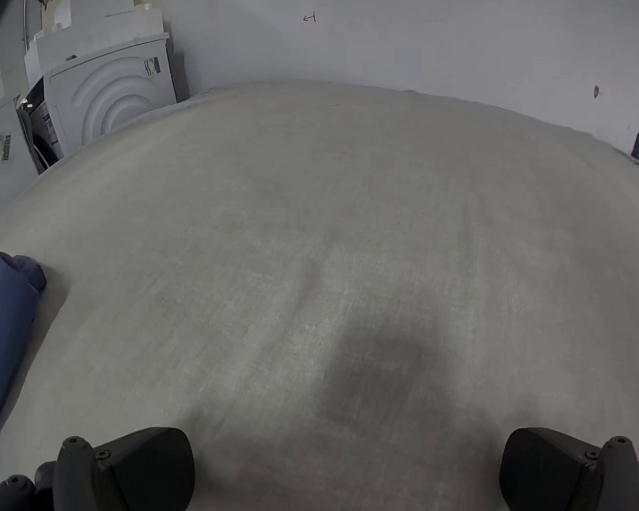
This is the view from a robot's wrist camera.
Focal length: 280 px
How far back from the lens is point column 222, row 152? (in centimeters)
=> Around 24.6cm.
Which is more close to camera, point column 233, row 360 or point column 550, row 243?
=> Point column 233, row 360.
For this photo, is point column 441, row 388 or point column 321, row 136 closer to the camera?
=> Point column 441, row 388.
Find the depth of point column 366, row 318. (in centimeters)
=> Around 11.4cm.
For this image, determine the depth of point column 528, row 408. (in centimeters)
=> Around 7.5cm.
